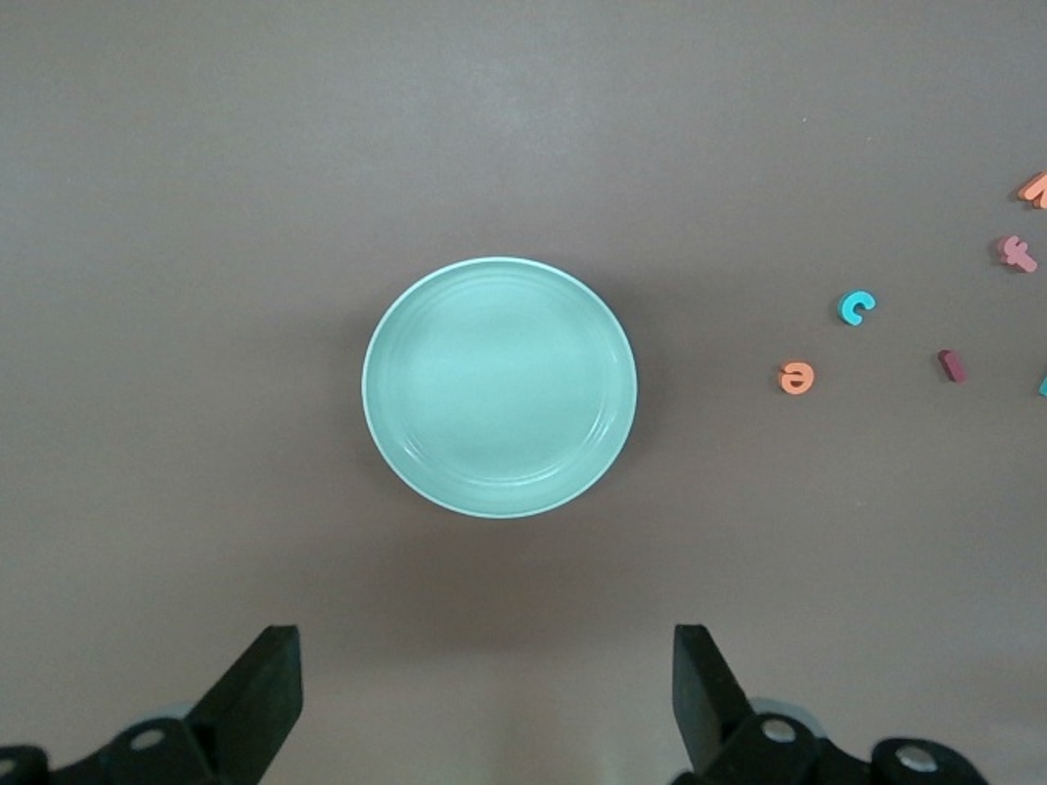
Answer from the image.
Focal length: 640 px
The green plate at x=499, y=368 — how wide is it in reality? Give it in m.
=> 0.196 m.
